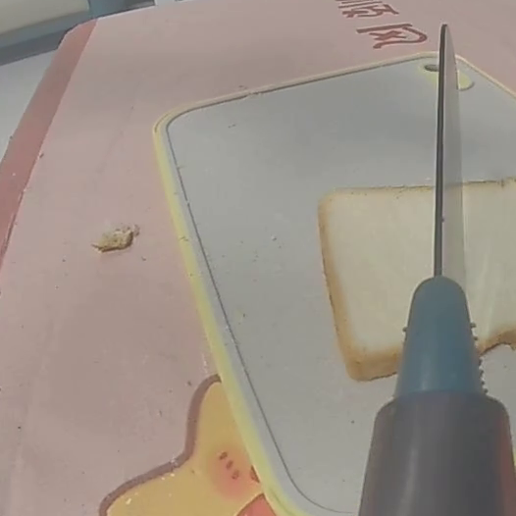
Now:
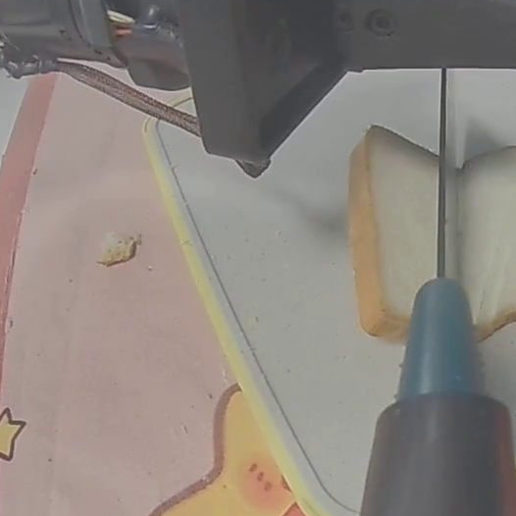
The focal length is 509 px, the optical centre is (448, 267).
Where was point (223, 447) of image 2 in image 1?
[195, 434]
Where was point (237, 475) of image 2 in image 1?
[206, 461]
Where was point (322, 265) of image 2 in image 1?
[313, 273]
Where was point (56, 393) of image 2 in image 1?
[35, 365]
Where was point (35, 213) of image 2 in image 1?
[37, 194]
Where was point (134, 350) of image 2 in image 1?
[119, 333]
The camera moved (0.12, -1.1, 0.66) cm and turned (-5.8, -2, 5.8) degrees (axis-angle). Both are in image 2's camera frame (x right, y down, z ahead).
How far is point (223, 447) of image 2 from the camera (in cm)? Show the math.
Same point in image 1: (195, 434)
Lens distortion: too large to triangulate
Estimated depth ≈ 13.9 cm
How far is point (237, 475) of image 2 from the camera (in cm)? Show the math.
Same point in image 1: (206, 461)
Lens distortion: too large to triangulate
Estimated depth ≈ 13.3 cm
